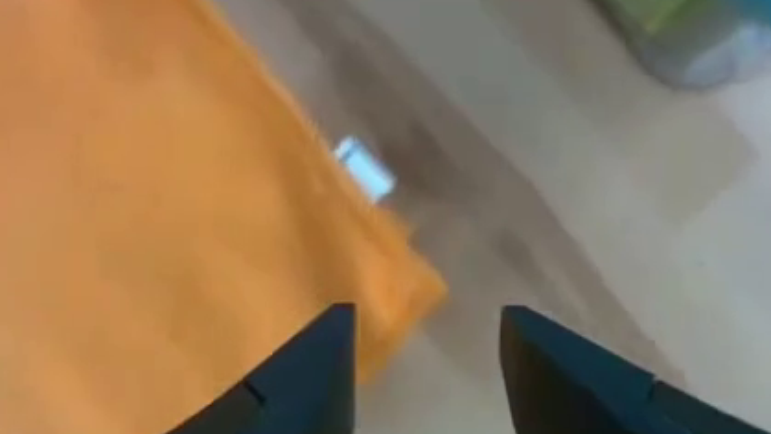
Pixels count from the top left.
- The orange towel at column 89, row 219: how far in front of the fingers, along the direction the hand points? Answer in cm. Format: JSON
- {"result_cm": 6.6}
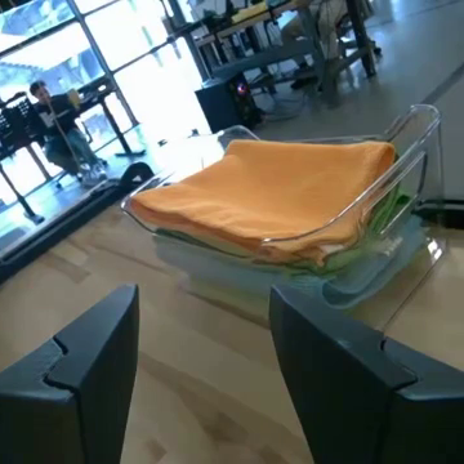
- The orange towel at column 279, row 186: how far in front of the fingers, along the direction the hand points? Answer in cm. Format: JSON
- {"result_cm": 26.6}
